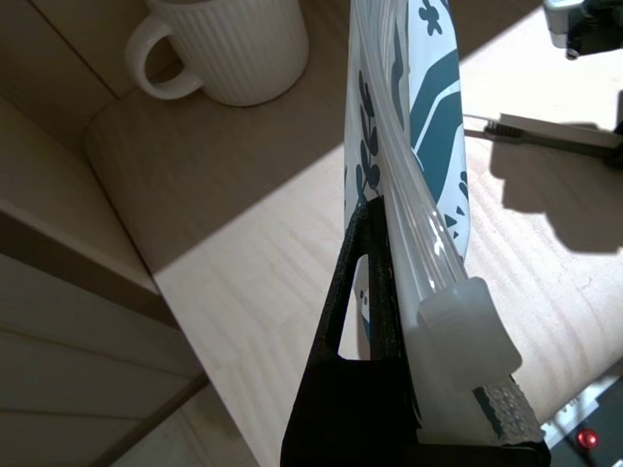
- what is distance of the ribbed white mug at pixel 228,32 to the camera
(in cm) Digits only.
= 29.3
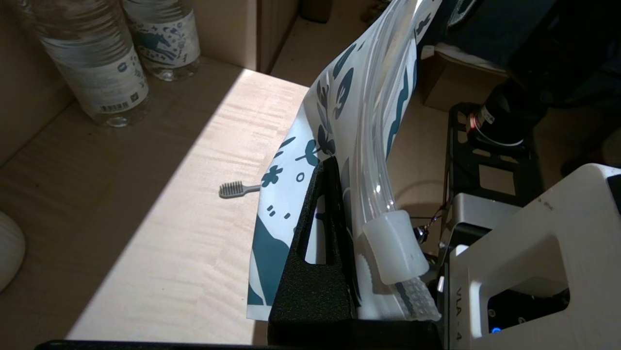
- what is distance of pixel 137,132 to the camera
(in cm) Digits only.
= 34.8
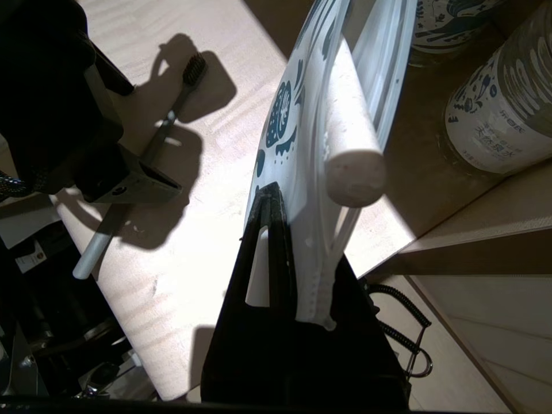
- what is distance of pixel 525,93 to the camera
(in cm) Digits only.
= 19.0
